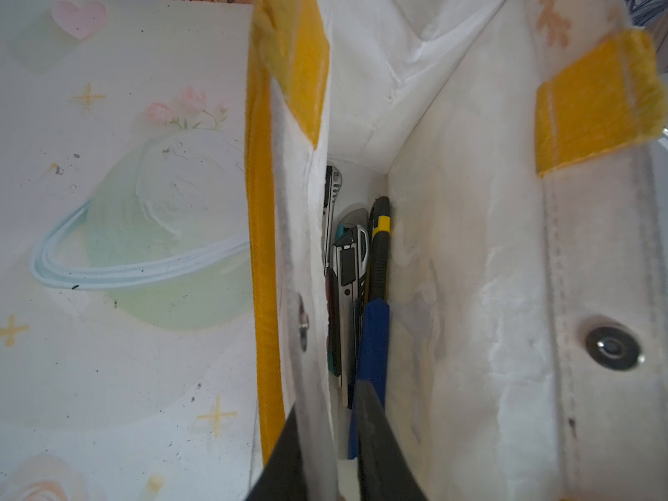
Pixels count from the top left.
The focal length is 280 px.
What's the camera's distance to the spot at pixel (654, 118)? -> 9.4 centimetres
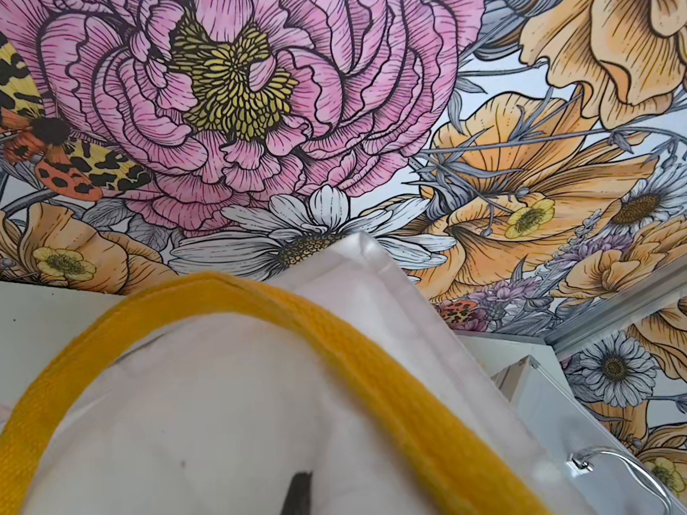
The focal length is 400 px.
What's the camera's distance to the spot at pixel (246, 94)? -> 31.5 centimetres
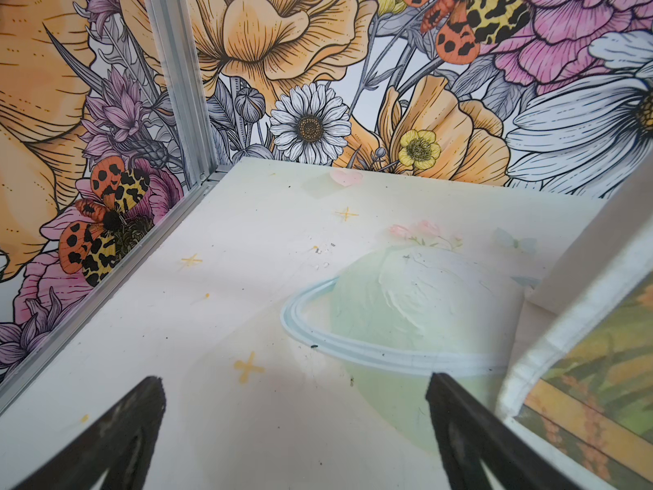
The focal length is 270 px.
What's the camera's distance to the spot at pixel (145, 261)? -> 27.0 centimetres
